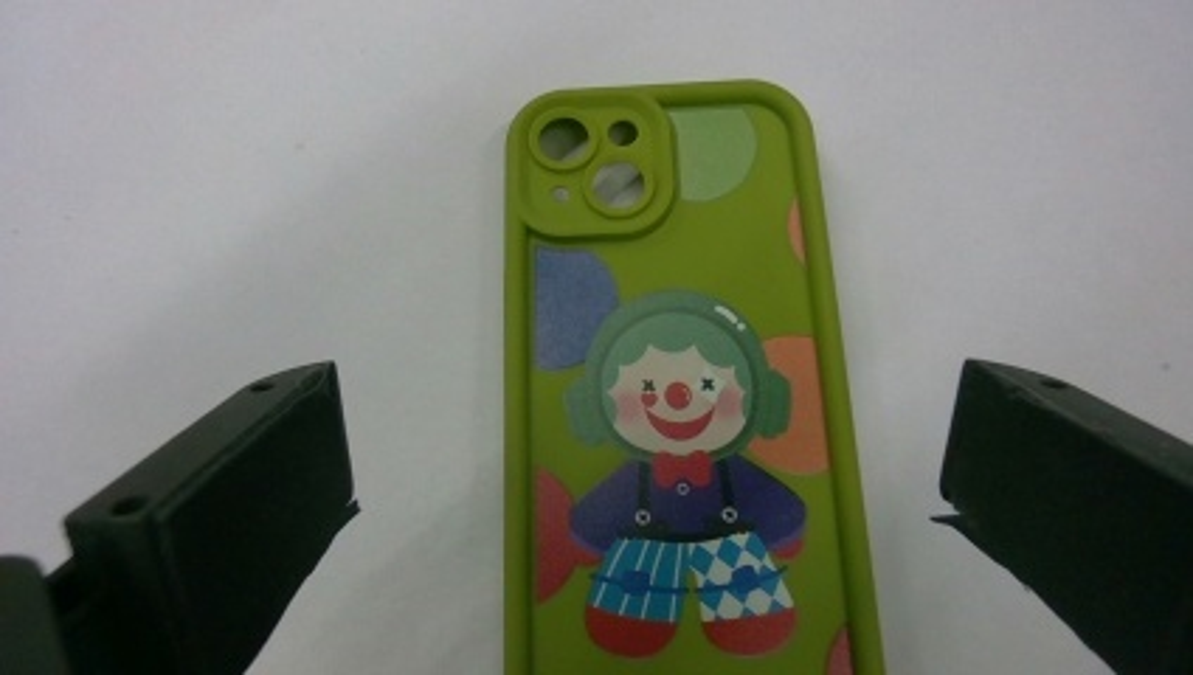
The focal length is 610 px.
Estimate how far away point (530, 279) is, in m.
0.15
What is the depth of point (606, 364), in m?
0.14
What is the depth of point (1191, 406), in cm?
14.2
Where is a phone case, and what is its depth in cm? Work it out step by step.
Location: (690, 549)
Edges: (507, 378), (845, 378)
Size in the image = 845 - 507 = 338 px
Real size ~ 7.6 cm
Distance from the camera = focal length * real size / size in the image = 610 * 7.6 / 338 = 13.7 cm
